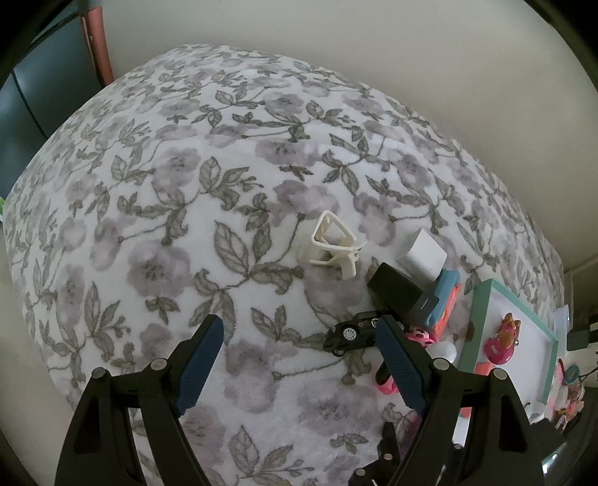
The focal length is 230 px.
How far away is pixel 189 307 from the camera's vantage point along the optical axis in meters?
0.184

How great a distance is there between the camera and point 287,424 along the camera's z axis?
0.159 m

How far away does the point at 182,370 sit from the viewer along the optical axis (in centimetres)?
6.9

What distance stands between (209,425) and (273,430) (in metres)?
0.056

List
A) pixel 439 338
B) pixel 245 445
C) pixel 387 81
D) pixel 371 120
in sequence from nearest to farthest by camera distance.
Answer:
pixel 245 445 → pixel 439 338 → pixel 371 120 → pixel 387 81

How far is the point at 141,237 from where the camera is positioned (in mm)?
198

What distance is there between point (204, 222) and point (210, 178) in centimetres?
5.6

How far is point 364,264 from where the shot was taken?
8.63 inches

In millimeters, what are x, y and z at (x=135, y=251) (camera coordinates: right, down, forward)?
(-165, -5, 192)

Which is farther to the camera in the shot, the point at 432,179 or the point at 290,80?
the point at 290,80

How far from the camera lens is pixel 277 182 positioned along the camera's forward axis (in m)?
0.240

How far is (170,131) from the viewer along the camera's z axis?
0.834 feet

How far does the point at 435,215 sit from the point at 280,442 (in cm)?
30.5

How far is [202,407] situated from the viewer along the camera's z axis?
0.505 ft

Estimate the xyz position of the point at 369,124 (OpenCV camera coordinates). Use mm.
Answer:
(112, -208, 304)

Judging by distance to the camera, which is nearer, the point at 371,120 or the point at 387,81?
the point at 371,120

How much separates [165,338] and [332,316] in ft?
0.500

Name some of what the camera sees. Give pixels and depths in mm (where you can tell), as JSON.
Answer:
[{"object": "black box", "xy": [402, 294], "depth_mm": 167}, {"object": "cream clip", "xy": [333, 243]}, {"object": "white cube", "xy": [422, 254], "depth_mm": 203}, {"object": "black toy car", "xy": [350, 333], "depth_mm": 163}]
